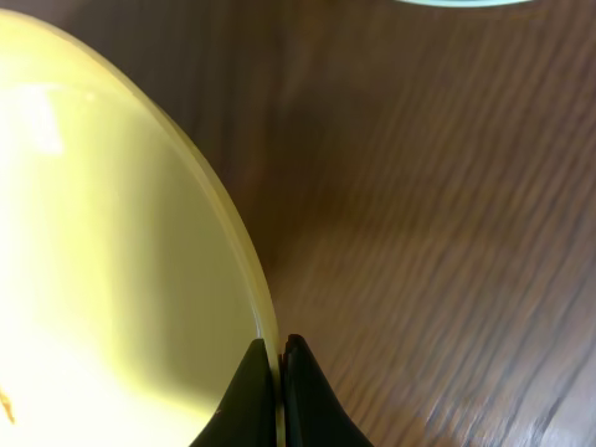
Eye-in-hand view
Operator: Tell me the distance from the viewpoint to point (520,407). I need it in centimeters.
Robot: 15
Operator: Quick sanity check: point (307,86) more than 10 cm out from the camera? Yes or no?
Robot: Yes
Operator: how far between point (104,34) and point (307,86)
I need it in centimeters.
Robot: 13
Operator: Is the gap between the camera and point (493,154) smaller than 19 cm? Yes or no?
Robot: Yes
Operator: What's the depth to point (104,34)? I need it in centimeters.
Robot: 22
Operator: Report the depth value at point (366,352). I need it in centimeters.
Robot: 17
